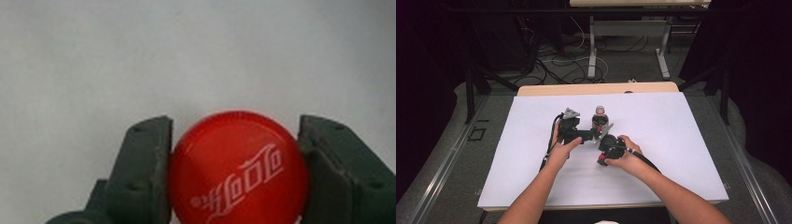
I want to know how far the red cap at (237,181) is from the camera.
89mm
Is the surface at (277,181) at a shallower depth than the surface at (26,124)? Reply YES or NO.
YES
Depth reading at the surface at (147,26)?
126mm
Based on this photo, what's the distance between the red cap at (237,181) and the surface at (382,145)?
48mm
